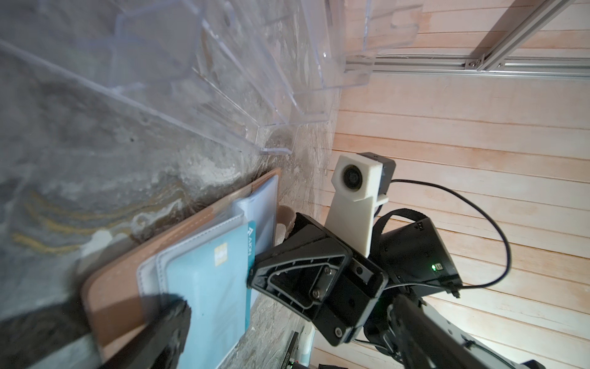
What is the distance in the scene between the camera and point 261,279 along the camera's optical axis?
144 mm

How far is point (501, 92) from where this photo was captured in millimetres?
576

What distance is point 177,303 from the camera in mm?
88

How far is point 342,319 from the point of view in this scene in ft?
0.53

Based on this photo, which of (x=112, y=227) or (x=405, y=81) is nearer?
(x=112, y=227)

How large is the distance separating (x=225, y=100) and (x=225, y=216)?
0.200ft

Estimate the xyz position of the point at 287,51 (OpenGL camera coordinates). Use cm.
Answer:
(-0.2, 11.4, -18.4)

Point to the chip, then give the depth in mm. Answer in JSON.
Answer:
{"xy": [221, 254], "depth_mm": 113}

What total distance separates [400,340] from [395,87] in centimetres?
72.0

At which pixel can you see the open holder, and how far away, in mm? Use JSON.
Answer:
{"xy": [115, 287], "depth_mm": 68}

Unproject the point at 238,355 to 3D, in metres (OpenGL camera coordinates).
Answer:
(-0.048, -0.148, -0.196)

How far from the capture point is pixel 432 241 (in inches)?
7.67

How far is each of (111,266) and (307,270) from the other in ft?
0.40

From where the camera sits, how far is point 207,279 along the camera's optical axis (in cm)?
10.5

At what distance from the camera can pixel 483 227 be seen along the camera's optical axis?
60.6 cm

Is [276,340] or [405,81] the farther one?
[405,81]

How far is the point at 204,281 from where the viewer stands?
103 mm

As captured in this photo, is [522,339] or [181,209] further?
[522,339]

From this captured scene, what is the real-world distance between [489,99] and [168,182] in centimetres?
82.7
